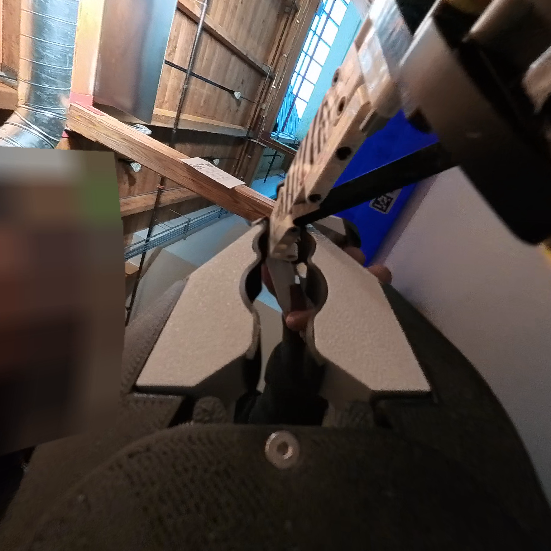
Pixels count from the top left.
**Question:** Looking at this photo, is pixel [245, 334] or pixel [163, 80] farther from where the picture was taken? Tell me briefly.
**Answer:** My answer is pixel [163, 80].

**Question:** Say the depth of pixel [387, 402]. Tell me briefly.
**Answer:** I'd estimate 6.4 cm.

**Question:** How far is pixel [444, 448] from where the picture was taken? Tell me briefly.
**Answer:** Looks like 5.6 cm.

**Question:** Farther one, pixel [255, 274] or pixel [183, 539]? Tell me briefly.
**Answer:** Pixel [255, 274] is more distant.

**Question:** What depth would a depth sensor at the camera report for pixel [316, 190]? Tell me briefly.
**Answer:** It's about 10.0 cm away.

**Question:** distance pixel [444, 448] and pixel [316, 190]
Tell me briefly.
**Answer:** Roughly 7.9 cm in a straight line.

